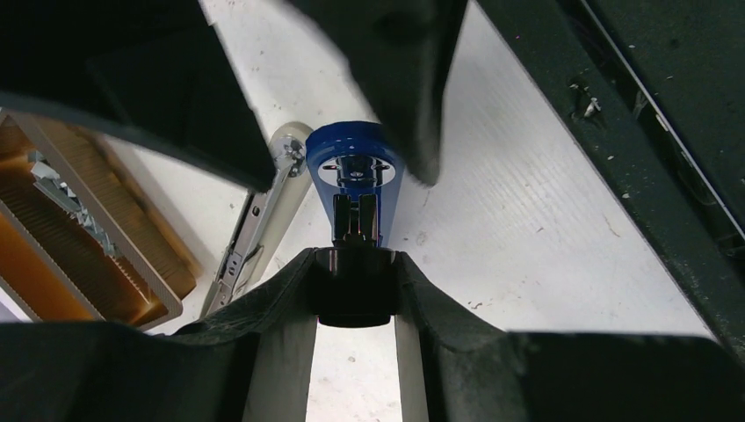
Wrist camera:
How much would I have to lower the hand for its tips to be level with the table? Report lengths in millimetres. 104 mm.
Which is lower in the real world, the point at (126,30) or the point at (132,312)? The point at (132,312).
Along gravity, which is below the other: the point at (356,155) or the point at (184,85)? The point at (356,155).
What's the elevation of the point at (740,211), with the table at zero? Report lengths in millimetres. 0 mm.
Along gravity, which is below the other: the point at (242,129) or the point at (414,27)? The point at (242,129).
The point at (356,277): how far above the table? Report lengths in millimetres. 131 mm.
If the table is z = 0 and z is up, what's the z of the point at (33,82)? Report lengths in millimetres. 166 mm.
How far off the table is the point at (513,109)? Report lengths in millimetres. 0 mm.
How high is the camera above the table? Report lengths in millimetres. 220 mm.
